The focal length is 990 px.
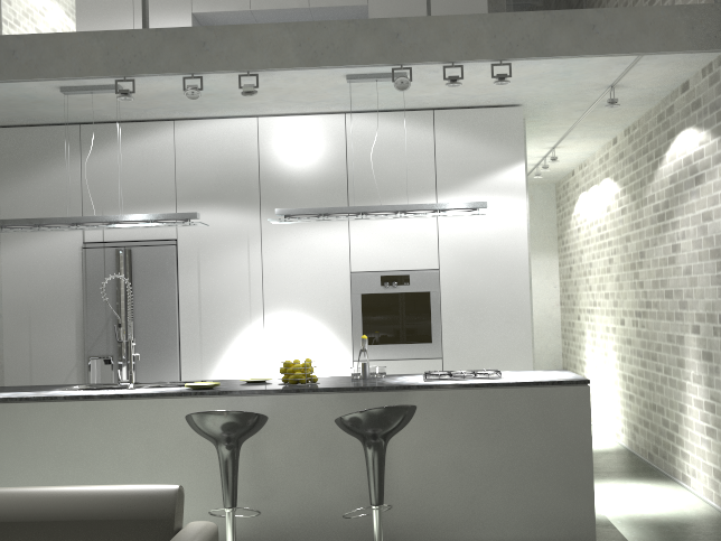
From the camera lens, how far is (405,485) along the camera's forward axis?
5.88 metres

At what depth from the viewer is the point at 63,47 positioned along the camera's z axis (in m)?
6.47

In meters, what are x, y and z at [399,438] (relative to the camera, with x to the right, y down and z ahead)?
(0.23, 1.00, 5.89)

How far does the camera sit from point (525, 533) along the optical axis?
584 centimetres

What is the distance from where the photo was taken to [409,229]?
308 inches

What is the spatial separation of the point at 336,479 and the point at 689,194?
334 cm

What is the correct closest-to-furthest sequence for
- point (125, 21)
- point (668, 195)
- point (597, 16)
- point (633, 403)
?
point (597, 16)
point (668, 195)
point (633, 403)
point (125, 21)

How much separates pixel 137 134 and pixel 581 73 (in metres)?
3.51

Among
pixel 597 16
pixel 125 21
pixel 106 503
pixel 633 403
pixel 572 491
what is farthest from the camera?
pixel 125 21

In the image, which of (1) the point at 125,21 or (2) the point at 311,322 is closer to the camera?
(2) the point at 311,322

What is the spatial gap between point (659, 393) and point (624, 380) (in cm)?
136

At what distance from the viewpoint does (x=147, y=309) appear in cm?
787

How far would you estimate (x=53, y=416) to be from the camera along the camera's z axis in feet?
19.7

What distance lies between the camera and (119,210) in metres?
7.94

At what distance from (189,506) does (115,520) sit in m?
1.73

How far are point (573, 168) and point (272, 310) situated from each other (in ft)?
17.8

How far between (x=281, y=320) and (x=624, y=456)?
11.5 ft

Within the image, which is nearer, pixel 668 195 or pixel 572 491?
pixel 572 491

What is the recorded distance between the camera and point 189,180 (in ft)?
26.0

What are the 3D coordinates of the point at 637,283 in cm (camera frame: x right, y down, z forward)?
(248, 12, 886)

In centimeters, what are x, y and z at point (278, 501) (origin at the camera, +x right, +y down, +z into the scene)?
(-49, 137, 591)

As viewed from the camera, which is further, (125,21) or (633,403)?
(125,21)

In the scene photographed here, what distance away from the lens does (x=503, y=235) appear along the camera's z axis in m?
7.79
